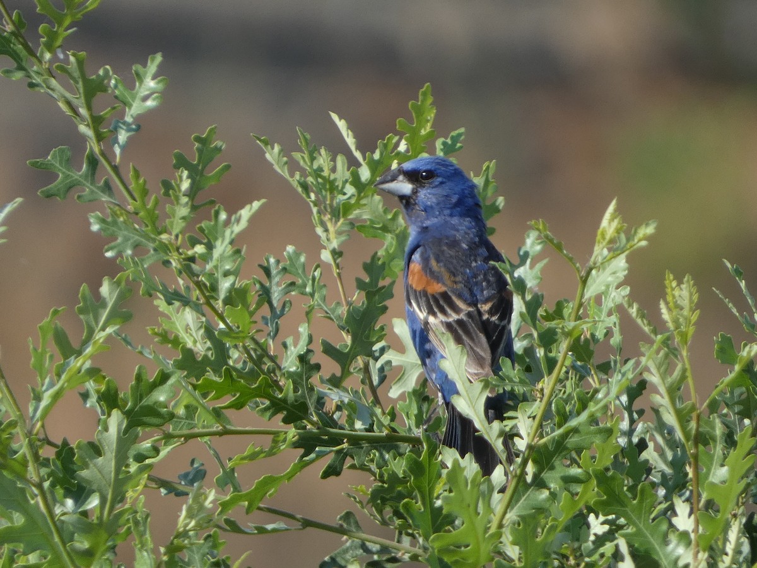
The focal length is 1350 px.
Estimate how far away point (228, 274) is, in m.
0.618
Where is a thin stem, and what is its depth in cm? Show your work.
Position in the image: (299, 433)
Opposite edges: (147, 440), (421, 440)
Span in pixels = 421 - 147 = 274 px
True span ~ 11.8 cm
Distance from the camera = focal length * true span / span in pixels = 1350 * 11.8 / 274 = 58.1 cm
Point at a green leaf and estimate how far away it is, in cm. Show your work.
Position in the image: (360, 327)
Opposite edges: (336, 383), (375, 256)
Span in pixels = sqrt((375 - 336)**2 + (383 - 256)**2) = 133 px
True span ~ 6.1 cm
Distance from the camera = focal length * true span / span in pixels = 1350 * 6.1 / 133 = 61.9 cm
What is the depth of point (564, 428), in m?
0.516
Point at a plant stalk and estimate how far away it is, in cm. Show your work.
Position in the image: (342, 531)
Opposite edges: (257, 507), (425, 553)
Span in pixels = sqrt((425 - 257)**2 + (553 - 507)**2) = 174 px
True span ~ 7.4 cm
Distance from the camera = focal length * true span / span in pixels = 1350 * 7.4 / 174 = 57.4 cm
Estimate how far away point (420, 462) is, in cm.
52.3
